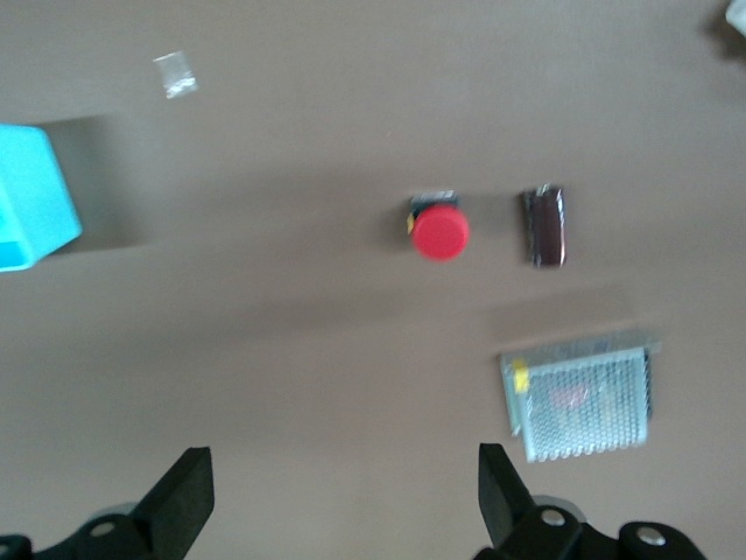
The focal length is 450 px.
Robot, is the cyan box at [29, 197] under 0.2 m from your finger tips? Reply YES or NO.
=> NO.
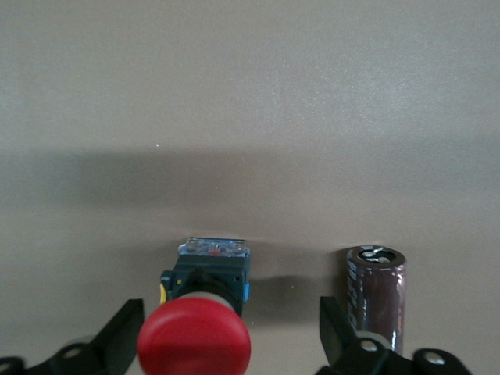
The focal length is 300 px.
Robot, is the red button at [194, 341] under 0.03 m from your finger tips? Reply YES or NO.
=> NO.
